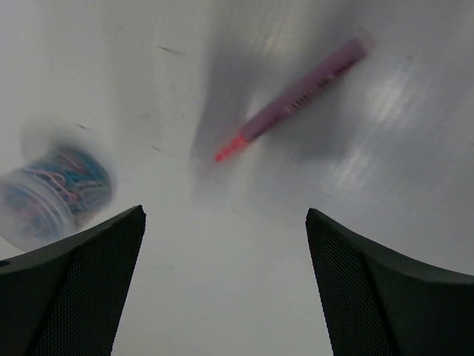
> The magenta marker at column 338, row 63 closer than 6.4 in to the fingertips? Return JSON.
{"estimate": true}
